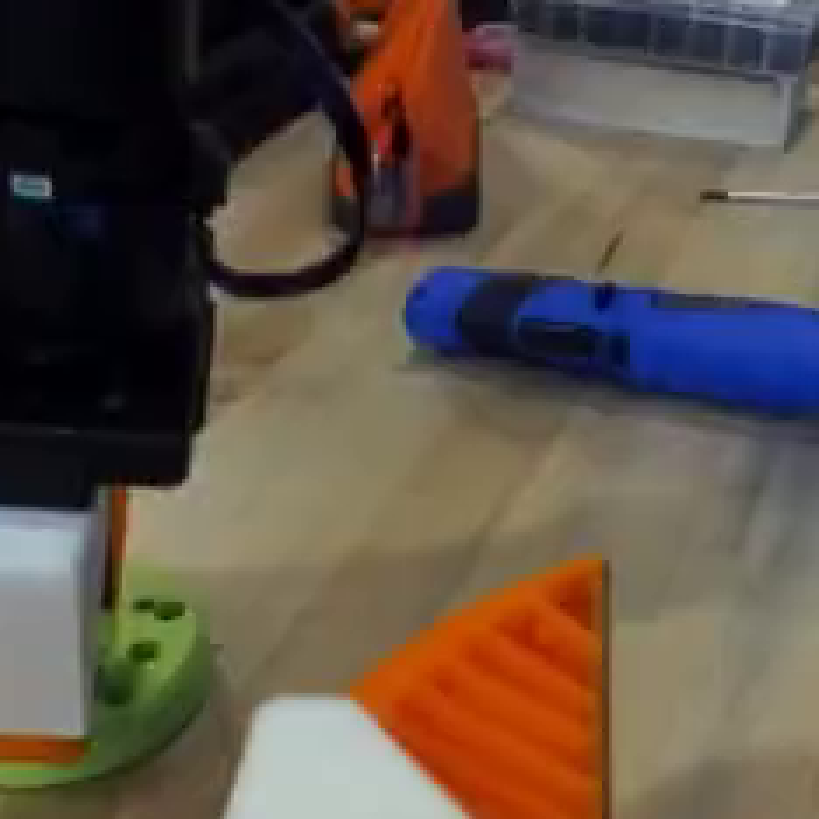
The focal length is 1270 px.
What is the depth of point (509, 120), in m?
0.841
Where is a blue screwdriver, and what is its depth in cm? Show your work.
Location: (761, 355)
Endpoints: (654, 388), (668, 291)
Apparent size = sqrt((668 - 654)^2 + (388 - 291)^2) = 98 px
Actual size ≈ 4.1 cm
Distance = focal length * actual size / apparent size = 1270 * 4.1 / 98 = 53.1 cm
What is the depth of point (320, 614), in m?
0.437
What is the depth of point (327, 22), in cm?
84.0
